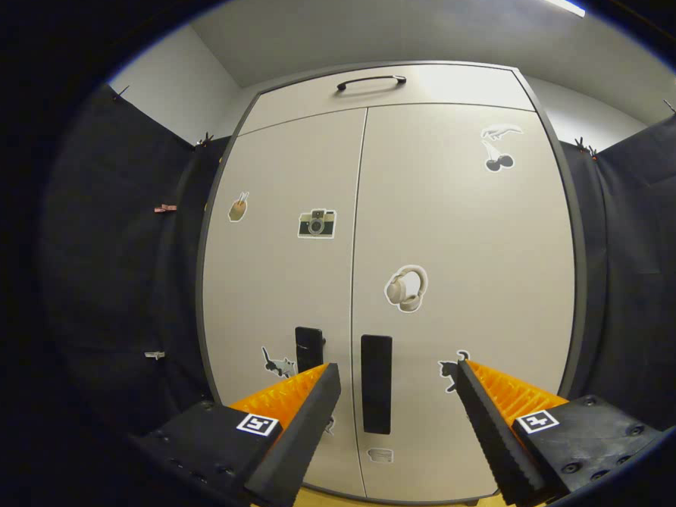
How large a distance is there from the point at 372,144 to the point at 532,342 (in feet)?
1.297

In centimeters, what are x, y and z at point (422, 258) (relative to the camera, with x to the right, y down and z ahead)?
(10.2, 0.7, 28.3)

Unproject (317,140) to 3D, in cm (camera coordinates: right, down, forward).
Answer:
(-4.5, -21.8, 38.0)

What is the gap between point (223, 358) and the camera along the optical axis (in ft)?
1.206

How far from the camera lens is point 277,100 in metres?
0.422

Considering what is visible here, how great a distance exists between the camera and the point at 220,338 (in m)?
0.371

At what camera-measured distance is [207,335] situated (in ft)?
1.245

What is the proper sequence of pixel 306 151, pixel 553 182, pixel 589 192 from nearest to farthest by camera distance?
pixel 553 182 < pixel 306 151 < pixel 589 192

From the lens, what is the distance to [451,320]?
25.7cm

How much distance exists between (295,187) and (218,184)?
6.83 inches

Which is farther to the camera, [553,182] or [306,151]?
[306,151]

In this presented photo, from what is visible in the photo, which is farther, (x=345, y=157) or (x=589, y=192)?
(x=589, y=192)

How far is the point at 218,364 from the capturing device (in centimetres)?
37.0

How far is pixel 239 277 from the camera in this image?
37.2cm

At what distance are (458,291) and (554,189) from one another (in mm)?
228

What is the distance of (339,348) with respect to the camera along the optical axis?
321 millimetres

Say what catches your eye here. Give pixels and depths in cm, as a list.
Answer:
- beige double-door shoe cabinet [486,280]: 24.8 cm

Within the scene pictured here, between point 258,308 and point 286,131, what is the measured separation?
355 millimetres
